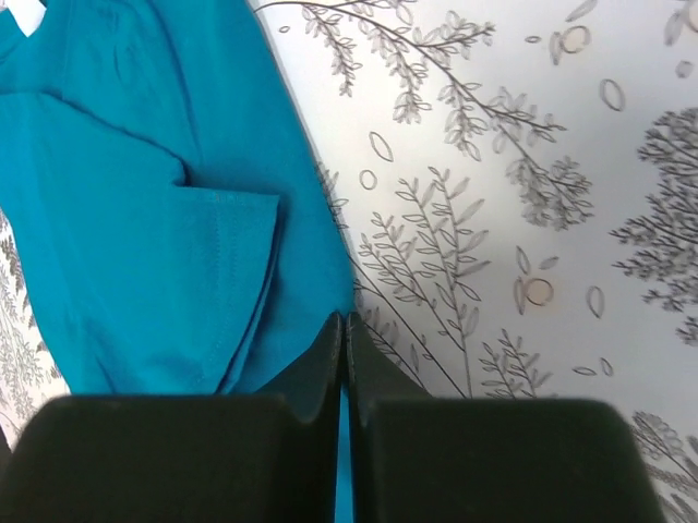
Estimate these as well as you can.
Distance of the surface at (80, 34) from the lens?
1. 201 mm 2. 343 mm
1
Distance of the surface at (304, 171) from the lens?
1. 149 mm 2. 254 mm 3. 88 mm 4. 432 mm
1
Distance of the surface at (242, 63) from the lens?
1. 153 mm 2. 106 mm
1
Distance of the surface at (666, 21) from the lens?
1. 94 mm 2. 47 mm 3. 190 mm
1
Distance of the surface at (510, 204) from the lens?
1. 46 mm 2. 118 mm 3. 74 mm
2
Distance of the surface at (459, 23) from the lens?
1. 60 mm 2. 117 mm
2
